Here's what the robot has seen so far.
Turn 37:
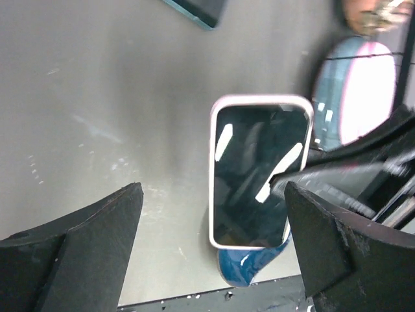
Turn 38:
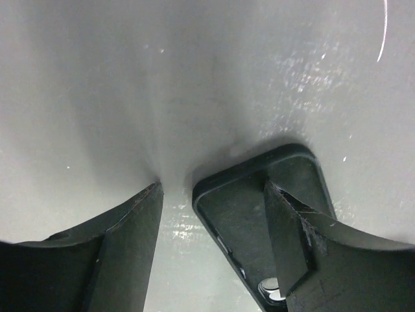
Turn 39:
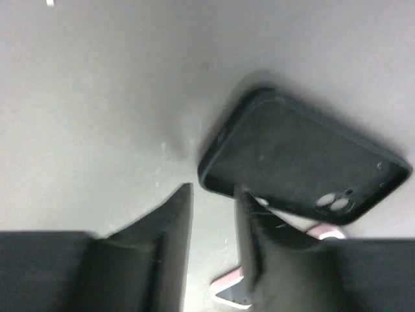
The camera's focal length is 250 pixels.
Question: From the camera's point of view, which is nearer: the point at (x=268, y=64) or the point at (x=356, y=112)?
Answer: point at (x=268, y=64)

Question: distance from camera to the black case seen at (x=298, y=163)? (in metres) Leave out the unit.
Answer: 0.178

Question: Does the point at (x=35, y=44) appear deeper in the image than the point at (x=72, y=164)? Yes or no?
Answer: No.

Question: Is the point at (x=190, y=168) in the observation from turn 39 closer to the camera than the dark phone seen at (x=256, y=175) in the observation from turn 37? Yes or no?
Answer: Yes.

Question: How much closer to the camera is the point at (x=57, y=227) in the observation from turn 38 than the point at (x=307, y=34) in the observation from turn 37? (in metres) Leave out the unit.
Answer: 0.222

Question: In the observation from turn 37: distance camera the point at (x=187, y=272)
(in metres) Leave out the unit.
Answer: 0.366

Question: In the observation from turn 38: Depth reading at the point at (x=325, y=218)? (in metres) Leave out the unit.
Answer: 0.090

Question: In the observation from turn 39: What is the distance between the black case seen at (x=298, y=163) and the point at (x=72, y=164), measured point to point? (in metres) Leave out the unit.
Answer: 0.148

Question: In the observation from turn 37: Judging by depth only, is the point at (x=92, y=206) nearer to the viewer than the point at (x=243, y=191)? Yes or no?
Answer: Yes.

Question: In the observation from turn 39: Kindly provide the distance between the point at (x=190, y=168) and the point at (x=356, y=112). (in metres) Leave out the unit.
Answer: 0.111

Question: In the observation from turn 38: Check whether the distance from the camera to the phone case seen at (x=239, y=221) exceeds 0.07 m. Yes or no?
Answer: Yes.

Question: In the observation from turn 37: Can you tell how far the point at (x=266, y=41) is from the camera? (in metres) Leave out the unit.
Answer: 0.346

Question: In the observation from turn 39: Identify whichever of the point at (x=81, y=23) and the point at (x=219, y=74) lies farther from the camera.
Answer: point at (x=219, y=74)

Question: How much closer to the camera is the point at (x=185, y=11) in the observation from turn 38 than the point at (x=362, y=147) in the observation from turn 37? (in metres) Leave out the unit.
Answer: 0.100

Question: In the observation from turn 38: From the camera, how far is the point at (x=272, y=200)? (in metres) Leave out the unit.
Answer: 0.126

